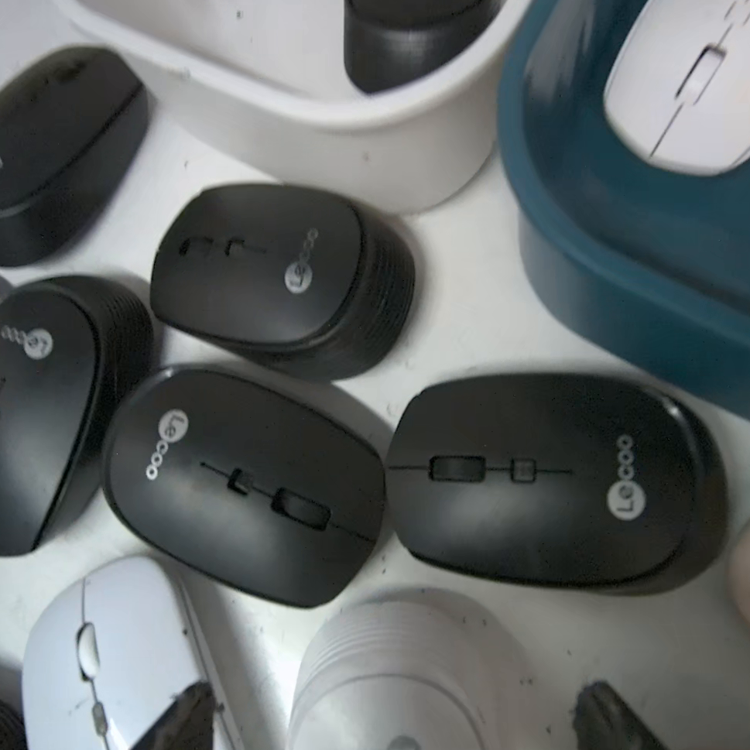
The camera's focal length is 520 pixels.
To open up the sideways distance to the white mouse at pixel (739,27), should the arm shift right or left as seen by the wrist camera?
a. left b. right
a
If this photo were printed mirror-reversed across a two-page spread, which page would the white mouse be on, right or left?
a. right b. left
b
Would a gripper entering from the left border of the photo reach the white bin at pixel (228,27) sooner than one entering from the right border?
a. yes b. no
a
